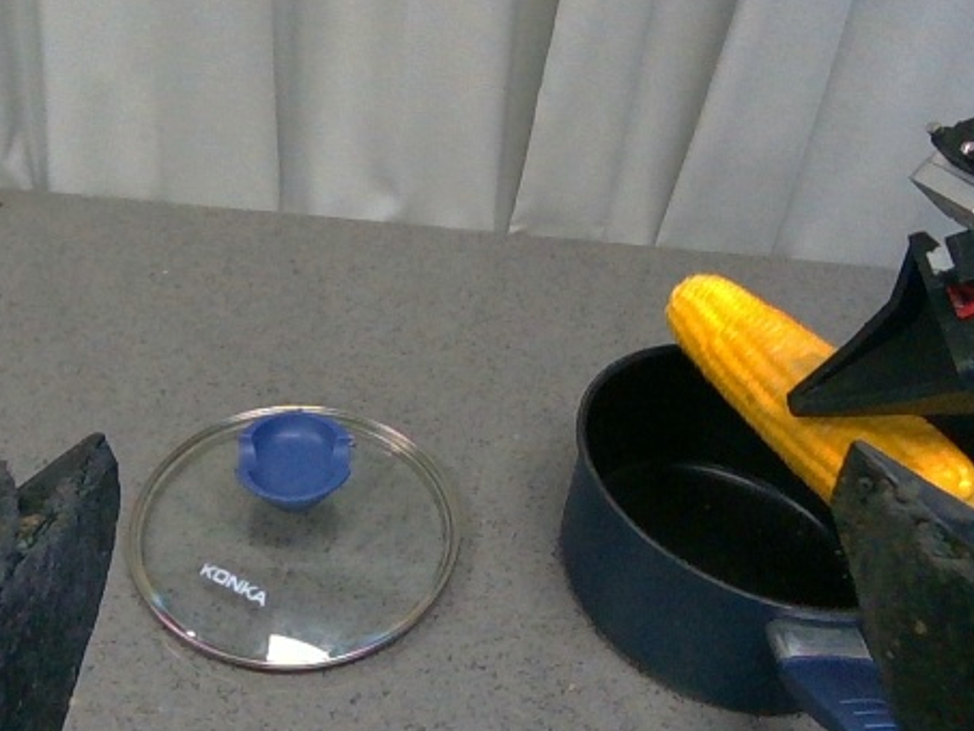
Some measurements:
For the corn to get to the lid, it must be dragged across the image to the left.
The way the lid must go, vertically in the frame, to land at the corn is up.
